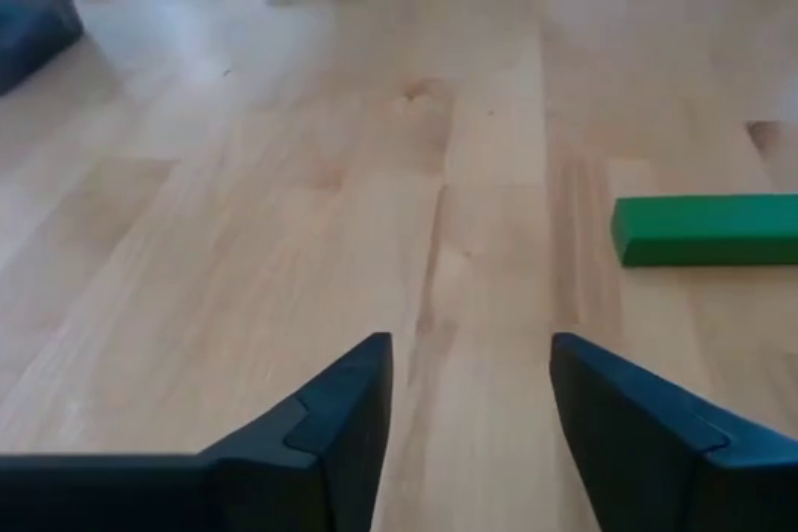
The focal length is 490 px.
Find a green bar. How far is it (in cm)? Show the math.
Pixel: (761, 227)
Edges: (730, 195), (731, 264)
Span in the image = √((731 − 730)² + (264 − 195)²) = 69 px
Actual span ≈ 2.6 cm
Distance = focal length × actual span / span in the image = 490 × 2.6 / 69 = 18.5 cm
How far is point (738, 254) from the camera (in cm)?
17.5
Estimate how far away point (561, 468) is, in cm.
13.8
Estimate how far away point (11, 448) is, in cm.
15.5
